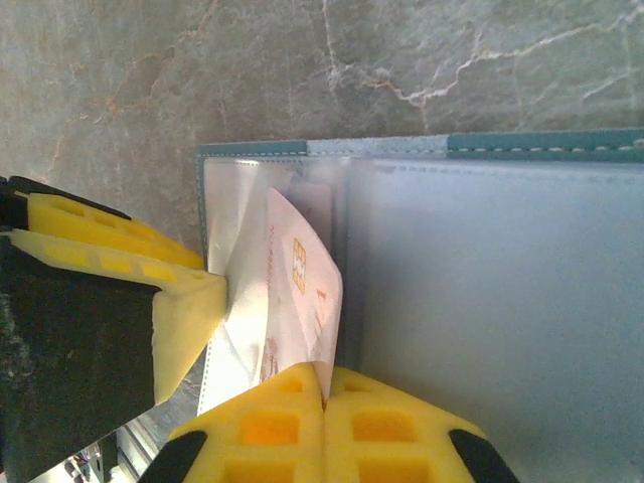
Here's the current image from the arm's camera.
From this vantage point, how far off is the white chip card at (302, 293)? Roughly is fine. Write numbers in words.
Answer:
ten centimetres
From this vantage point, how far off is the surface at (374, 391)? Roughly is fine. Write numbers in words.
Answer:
eight centimetres
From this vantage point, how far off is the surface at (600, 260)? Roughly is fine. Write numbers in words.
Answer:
seven centimetres
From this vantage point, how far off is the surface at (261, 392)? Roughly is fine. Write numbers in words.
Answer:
eight centimetres
